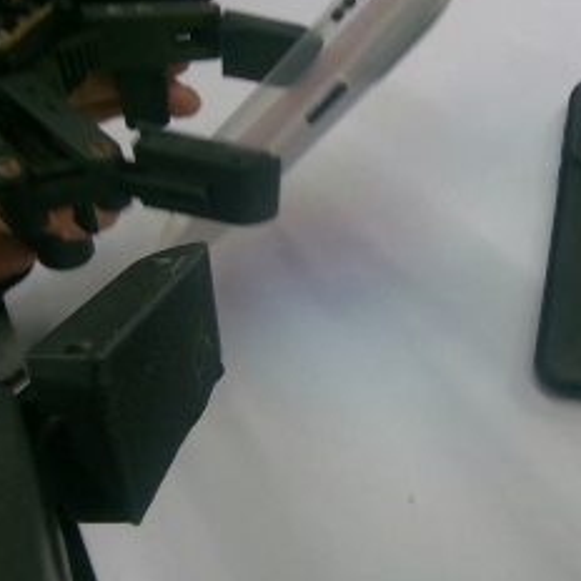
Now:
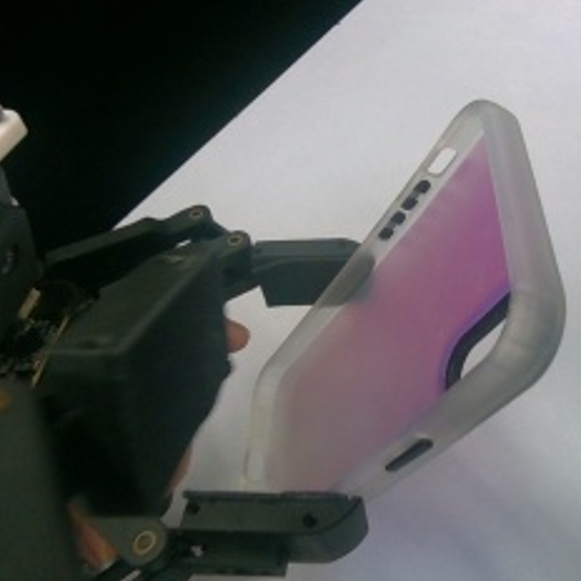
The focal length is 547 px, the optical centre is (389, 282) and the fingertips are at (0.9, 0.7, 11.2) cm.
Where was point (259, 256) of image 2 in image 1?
[226, 18]
